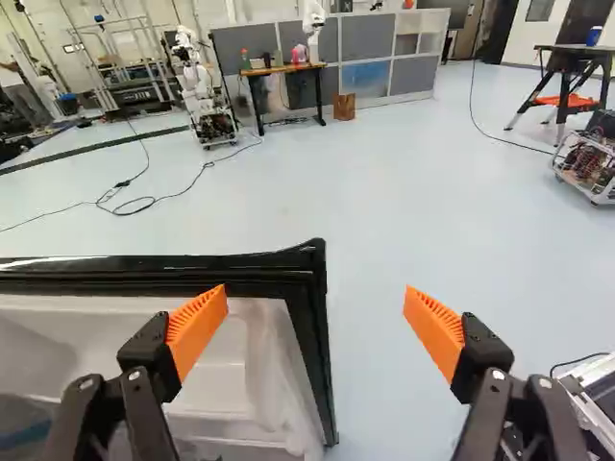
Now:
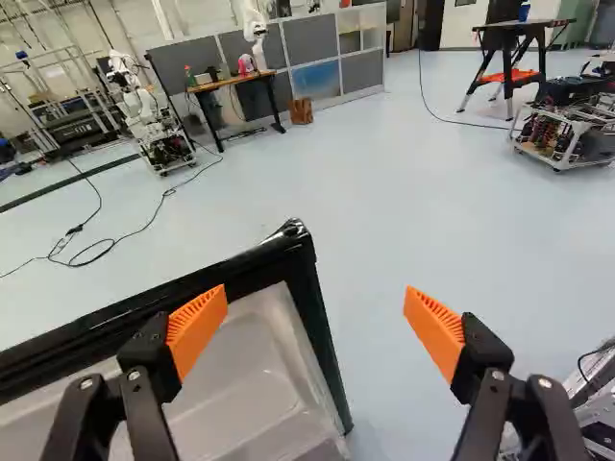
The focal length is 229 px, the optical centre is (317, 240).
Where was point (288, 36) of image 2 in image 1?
[345, 32]
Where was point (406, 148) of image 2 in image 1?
[442, 158]
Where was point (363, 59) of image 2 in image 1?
[416, 63]
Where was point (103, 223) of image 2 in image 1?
[147, 182]
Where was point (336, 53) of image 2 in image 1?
[390, 53]
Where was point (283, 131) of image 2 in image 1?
[324, 124]
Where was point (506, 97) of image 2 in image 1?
[558, 122]
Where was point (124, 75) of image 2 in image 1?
[187, 50]
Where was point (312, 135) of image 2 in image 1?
[351, 132]
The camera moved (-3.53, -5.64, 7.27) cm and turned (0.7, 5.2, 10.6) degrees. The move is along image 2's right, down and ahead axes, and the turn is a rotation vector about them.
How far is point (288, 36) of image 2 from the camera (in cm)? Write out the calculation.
Match in image 1: (345, 32)
Lens distortion: small
Without the rotation = (345, 32) rotated by (-0.7, -5.2, -10.6) degrees = (286, 37)
Disparity in x = 286 - 288 = -2 px, too small to triangulate
Estimated depth ≈ 305.6 cm
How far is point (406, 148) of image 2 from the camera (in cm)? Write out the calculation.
Match in image 1: (442, 158)
Lens distortion: small
Without the rotation = (442, 158) rotated by (-0.7, -5.2, -10.6) degrees = (400, 146)
Disparity in x = 400 - 406 = -6 px, too small to triangulate
Estimated depth ≈ 226.2 cm
